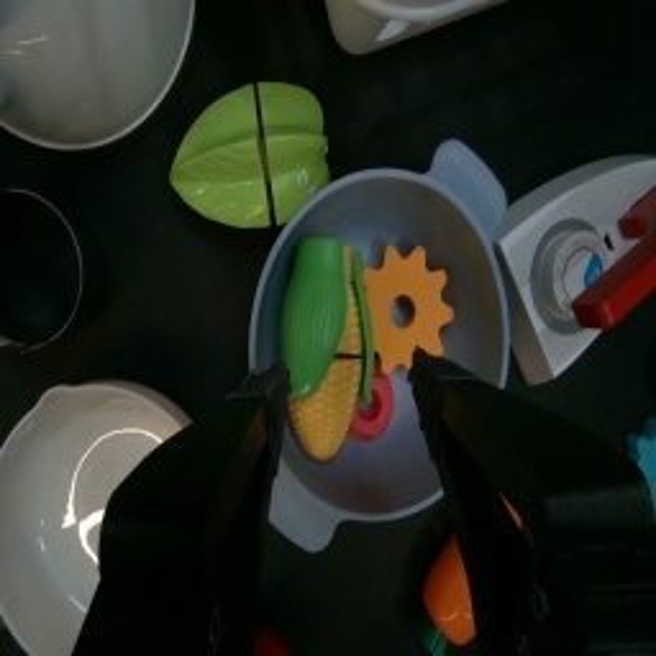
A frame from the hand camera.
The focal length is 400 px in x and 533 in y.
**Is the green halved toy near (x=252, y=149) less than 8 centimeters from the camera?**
no

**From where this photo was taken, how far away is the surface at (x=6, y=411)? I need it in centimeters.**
20.1

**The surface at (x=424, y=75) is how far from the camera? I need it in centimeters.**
21.2

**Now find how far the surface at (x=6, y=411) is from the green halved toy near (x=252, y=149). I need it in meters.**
0.159

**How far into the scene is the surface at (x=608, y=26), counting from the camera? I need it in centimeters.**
22.2

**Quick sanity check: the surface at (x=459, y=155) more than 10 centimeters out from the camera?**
yes

